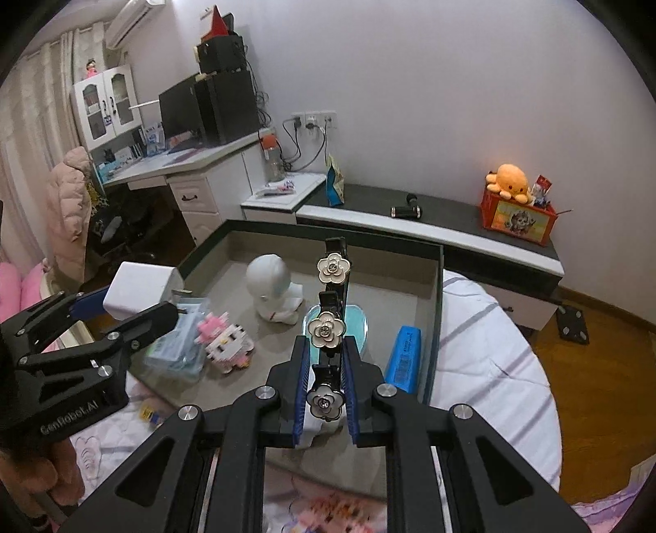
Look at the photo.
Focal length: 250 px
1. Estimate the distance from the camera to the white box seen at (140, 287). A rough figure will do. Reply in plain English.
It's 131 mm away.
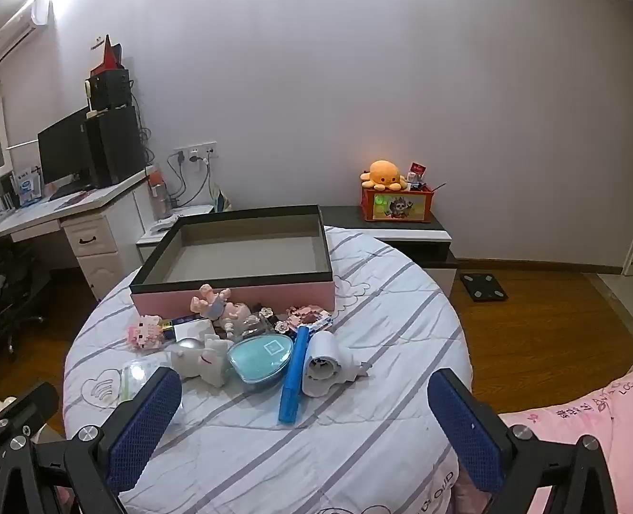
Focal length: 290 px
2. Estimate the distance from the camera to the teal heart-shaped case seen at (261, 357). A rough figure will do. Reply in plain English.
It's 280 mm away.
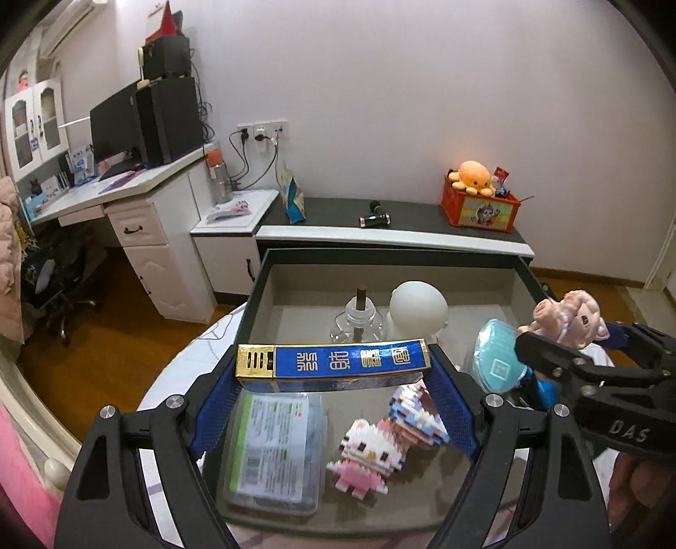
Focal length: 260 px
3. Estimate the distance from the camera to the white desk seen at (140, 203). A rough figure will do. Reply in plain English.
It's 715 mm away.
